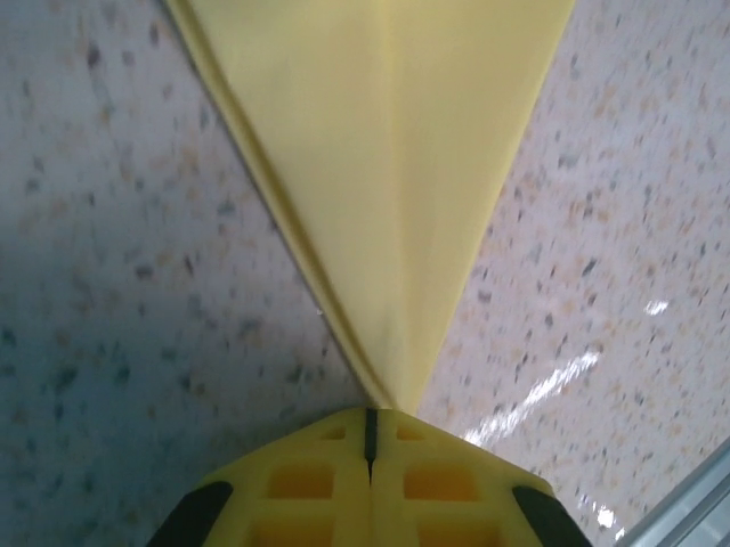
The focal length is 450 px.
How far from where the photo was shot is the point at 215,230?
0.075m

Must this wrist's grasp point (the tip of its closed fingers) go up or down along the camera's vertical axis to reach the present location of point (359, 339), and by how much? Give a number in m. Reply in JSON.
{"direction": "up", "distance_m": 0.021}

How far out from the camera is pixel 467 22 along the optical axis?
89 millimetres

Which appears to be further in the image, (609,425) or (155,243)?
(609,425)

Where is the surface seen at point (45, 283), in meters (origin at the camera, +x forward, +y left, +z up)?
(0.066, 0.048, -0.002)

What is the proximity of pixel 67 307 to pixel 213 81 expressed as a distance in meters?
0.042

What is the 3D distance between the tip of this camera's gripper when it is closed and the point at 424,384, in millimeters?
17

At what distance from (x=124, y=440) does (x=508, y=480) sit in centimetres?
6.2

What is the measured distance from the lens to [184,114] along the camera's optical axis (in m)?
0.069

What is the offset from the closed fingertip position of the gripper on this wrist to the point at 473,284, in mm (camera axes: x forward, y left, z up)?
(7, -23, 32)

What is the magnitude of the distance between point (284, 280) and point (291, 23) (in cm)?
4.4

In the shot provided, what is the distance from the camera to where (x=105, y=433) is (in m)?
0.073

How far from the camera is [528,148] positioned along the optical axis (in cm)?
9.9

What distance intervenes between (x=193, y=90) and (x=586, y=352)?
0.113 metres

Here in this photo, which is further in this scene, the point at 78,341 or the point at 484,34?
the point at 484,34

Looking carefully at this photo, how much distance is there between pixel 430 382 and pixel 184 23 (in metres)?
0.083

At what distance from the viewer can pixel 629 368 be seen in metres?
0.130

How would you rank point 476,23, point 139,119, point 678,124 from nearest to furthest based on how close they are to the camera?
point 139,119
point 476,23
point 678,124

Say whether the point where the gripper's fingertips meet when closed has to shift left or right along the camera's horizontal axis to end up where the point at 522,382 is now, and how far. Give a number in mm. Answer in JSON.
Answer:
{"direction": "right", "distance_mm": 39}

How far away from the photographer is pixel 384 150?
8.7cm

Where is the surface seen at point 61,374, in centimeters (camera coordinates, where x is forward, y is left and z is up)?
(6.9, 4.8, -1.6)

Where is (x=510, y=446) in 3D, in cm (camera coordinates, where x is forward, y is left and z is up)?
(11.5, -3.8, -4.5)

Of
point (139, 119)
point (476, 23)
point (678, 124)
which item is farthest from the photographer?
point (678, 124)

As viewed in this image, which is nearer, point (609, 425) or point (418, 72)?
point (418, 72)

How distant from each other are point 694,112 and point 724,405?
4.19 inches

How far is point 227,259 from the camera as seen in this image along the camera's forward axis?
7.6 cm

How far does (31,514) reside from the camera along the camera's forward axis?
71mm
